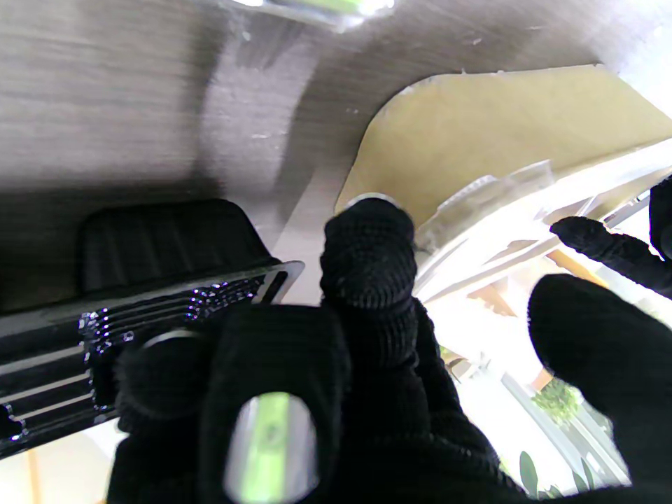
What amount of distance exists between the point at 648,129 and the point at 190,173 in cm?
15.5

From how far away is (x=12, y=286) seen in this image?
0.13 metres

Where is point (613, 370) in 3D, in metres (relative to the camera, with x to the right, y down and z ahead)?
(0.049, 0.021, 0.066)

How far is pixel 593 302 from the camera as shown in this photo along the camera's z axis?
0.07 meters

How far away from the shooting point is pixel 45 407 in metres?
0.15

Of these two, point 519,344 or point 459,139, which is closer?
point 459,139

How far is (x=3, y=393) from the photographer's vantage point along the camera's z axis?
0.13 m

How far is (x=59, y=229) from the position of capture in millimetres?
118

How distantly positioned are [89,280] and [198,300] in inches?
1.21

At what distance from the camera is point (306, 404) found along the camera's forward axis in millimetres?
50

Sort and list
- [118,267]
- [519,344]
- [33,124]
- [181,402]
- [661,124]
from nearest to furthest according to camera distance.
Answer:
[181,402], [33,124], [118,267], [661,124], [519,344]

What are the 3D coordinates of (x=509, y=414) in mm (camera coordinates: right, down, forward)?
(219, 206, 483)

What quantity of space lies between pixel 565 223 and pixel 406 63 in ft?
0.55

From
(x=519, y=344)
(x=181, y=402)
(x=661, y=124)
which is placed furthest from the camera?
(x=519, y=344)

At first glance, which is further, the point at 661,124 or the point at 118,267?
the point at 661,124

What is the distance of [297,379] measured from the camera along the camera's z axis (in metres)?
0.05

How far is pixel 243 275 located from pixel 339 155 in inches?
2.51

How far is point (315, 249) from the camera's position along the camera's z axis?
226 mm

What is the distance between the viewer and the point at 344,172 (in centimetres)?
16.6

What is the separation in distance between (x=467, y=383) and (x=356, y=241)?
478 millimetres

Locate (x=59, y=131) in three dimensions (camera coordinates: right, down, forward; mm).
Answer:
(-66, -29, 90)

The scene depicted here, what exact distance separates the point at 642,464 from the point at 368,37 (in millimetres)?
114

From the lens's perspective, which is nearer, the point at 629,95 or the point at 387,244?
the point at 387,244
